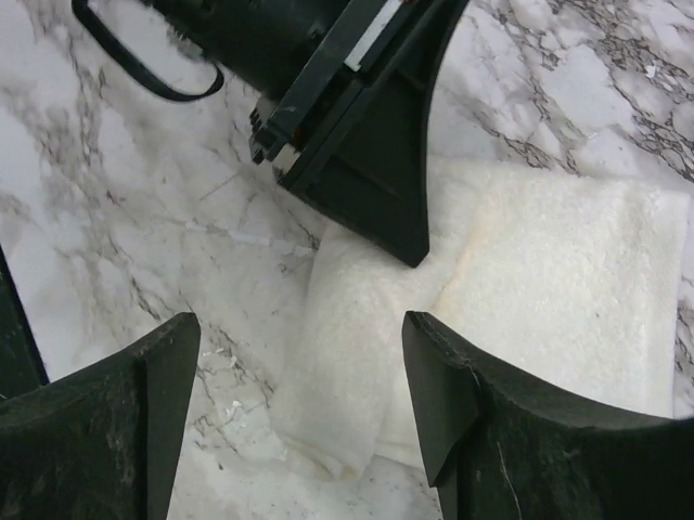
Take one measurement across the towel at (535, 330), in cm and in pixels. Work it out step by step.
Real size ≈ 19.0 cm
Endpoints: (306, 312), (673, 342)
Apparent size = √((673 - 306)² + (342 - 312)²) = 368 px
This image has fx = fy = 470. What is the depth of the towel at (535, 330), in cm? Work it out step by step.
Depth = focal length × real size / apparent size = 470 × 19.0 / 368 = 24.3 cm
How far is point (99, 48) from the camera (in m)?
0.318
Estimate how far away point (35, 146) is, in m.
0.303
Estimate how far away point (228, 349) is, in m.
0.260
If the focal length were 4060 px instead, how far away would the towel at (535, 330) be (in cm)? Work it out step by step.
Depth = focal length × real size / apparent size = 4060 × 19.0 / 368 = 209.6 cm
